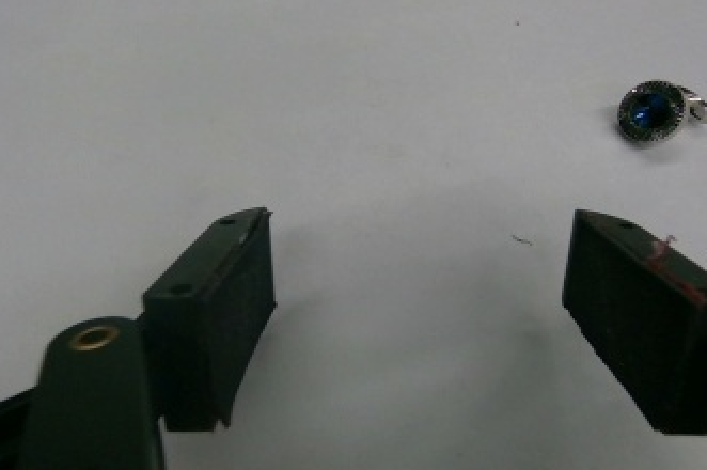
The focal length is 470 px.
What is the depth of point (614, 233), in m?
0.083
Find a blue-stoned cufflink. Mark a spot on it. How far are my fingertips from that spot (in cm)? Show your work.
Where the fingertips would meet: at (415, 244), depth ≈ 11.4 cm
Blue-stoned cufflink: at (656, 105), depth ≈ 13.9 cm
Forward = object depth − fingertip depth = 13.9 − 11.4 = 2.5 cm
Right of the fingertips ≈ 7.5 cm
Down from the fingertips ≈ -4.0 cm
Total distance = √(forward² + right² + down²) = √(2.5² + 7.5² + (-4.0)²) = 8.9 cm
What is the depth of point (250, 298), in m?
0.082
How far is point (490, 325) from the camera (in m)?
0.111
